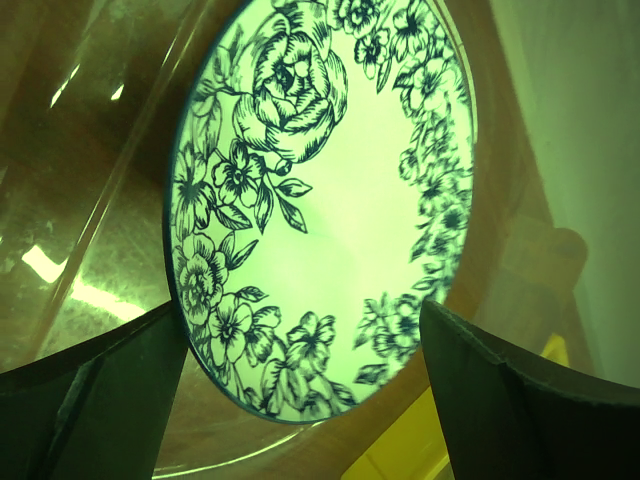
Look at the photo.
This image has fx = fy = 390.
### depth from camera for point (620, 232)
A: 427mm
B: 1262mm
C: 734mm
A

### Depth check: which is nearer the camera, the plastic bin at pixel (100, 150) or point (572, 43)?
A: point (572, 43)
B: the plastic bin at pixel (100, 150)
B

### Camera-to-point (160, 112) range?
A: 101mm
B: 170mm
B

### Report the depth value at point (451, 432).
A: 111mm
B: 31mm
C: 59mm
A

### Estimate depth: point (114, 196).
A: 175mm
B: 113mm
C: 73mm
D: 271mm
A

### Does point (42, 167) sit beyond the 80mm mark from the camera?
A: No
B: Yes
B

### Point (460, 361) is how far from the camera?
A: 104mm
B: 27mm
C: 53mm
A

